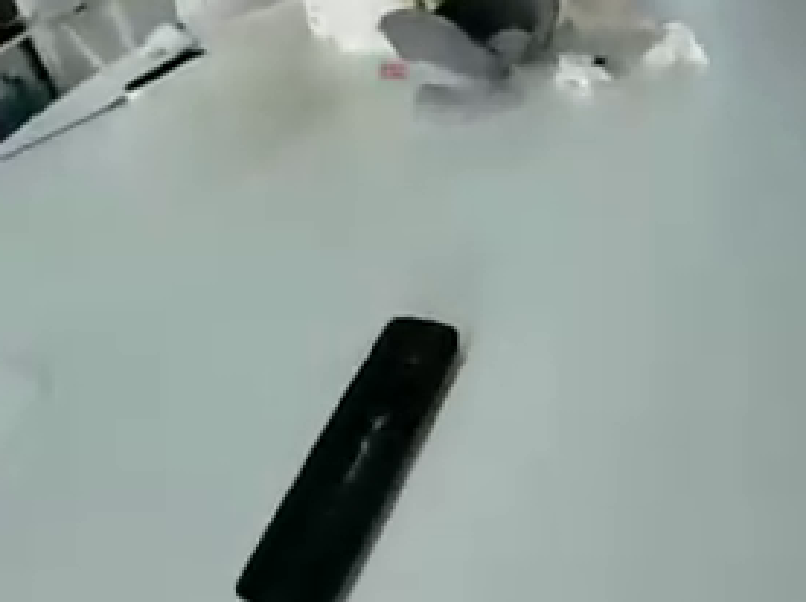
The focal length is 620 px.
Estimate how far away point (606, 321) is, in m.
0.285
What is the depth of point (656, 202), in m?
0.337
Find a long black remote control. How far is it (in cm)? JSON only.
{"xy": [321, 530], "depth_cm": 23.3}
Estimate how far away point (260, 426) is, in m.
0.285
